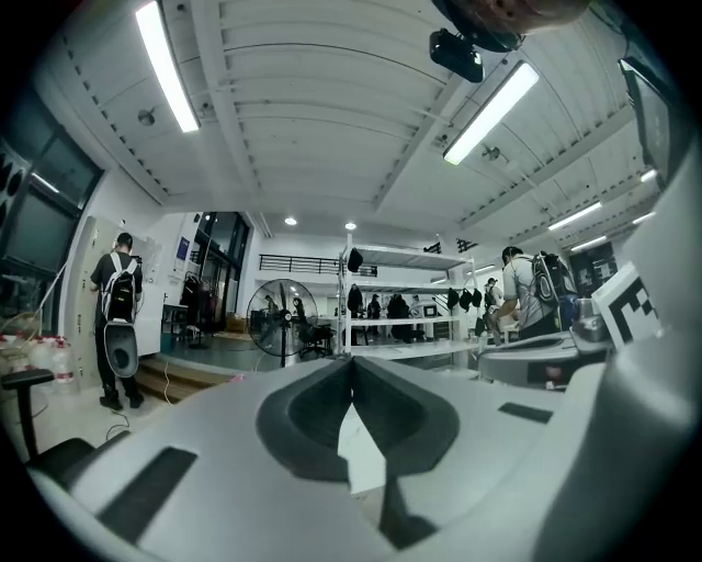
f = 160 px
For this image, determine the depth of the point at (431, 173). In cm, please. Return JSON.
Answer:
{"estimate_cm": 189.6}
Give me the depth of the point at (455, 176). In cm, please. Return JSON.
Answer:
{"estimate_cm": 185.4}
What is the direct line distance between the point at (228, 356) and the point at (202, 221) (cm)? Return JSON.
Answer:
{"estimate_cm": 356.4}
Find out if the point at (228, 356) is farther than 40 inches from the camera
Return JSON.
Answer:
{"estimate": true}
